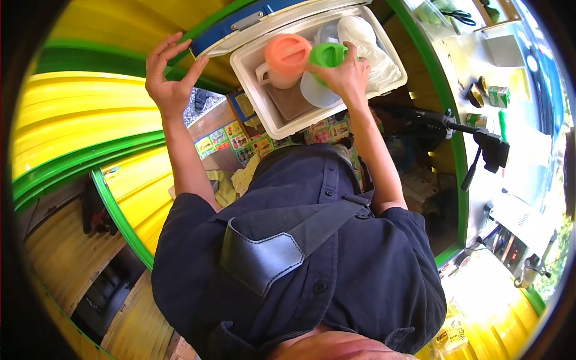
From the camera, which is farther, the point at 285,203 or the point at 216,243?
the point at 285,203

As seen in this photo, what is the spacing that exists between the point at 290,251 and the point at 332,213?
8.8cm

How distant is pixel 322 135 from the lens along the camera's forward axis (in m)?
1.31

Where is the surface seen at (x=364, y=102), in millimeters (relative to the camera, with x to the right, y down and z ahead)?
(136, -142, 330)

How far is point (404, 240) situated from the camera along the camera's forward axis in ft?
0.69

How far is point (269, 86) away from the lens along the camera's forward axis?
66.6 centimetres

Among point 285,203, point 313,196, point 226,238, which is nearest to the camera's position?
point 226,238

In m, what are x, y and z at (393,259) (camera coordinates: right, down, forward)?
(0.116, 0.102, 0.182)

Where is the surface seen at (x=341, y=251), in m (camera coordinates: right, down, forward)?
(0.050, 0.085, 0.188)

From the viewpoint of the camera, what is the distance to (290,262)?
17.2cm

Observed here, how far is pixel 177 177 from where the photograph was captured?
326 millimetres

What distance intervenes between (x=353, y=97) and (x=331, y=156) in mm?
135

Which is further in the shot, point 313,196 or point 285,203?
point 313,196

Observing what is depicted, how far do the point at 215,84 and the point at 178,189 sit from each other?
713 millimetres

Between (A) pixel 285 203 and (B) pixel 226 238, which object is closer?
(B) pixel 226 238

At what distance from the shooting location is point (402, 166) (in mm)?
1292

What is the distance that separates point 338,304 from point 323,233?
0.294ft

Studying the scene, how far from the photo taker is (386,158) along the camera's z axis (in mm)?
337

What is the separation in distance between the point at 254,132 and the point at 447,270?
124.3 centimetres

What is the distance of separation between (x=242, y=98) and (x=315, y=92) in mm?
259

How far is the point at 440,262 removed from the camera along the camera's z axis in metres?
0.63

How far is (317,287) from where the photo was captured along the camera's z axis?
15.0 cm

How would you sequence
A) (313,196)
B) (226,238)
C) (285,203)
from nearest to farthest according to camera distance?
(226,238), (285,203), (313,196)
